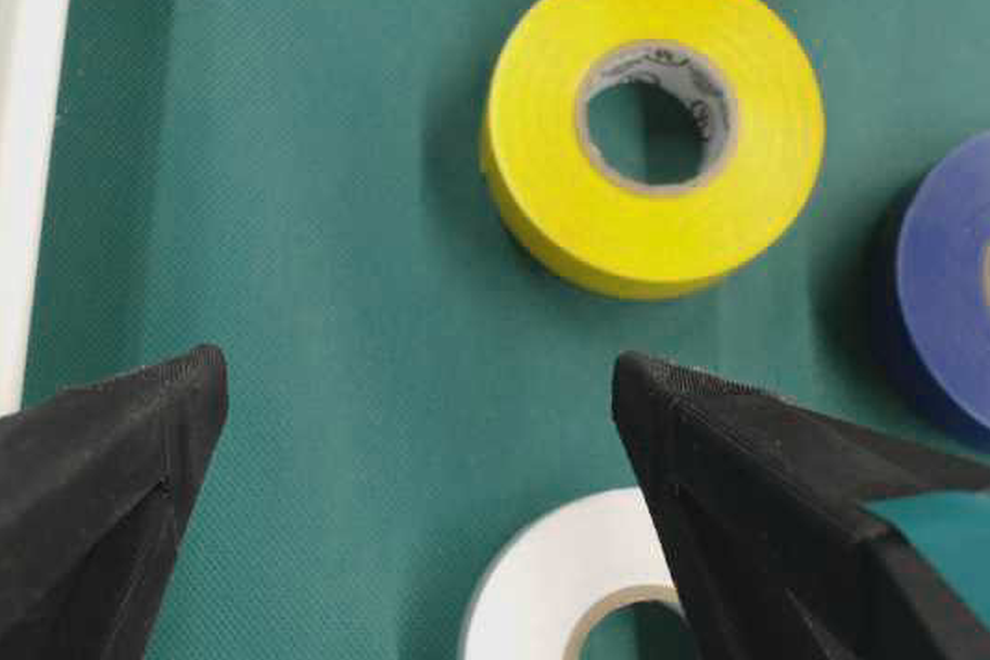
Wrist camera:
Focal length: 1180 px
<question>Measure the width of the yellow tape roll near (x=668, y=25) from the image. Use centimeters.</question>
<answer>Approximately 7.7 cm.</answer>
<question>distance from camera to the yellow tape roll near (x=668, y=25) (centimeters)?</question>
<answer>Approximately 26.3 cm.</answer>
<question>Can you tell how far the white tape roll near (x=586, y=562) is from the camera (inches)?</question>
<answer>Approximately 9.4 in.</answer>
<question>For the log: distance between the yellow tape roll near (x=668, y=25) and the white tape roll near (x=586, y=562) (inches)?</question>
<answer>Approximately 4.7 in.</answer>
